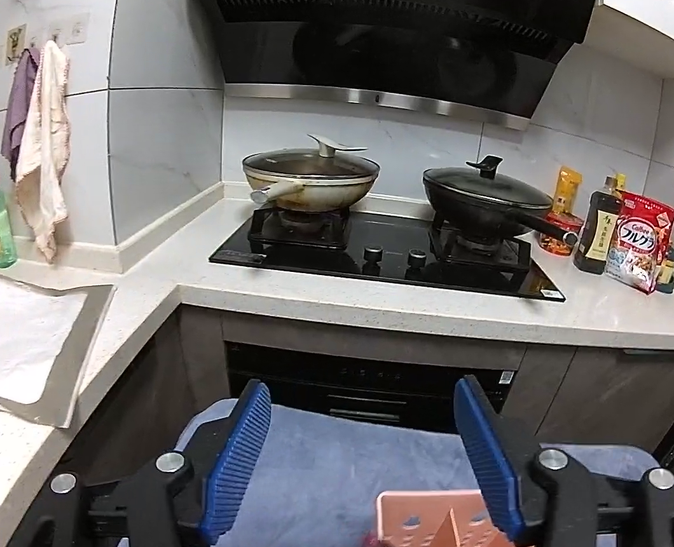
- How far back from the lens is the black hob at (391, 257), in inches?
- 33.9 in.
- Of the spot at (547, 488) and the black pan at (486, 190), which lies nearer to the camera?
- The spot at (547, 488).
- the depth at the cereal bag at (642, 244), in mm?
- 826 mm.
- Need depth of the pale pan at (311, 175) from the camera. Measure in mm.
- 785 mm.
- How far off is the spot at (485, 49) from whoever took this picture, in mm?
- 822 mm.
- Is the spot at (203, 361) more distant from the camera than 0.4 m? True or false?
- True.
